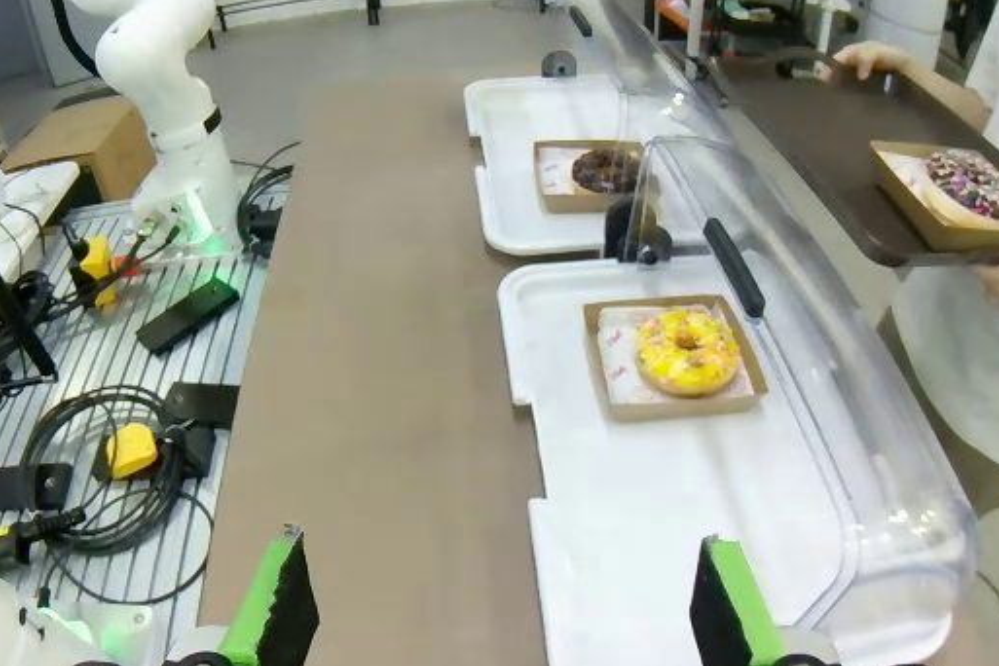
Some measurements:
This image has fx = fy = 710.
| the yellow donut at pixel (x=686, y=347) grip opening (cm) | 9.3 |
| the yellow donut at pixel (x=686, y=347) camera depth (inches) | 24.3 |
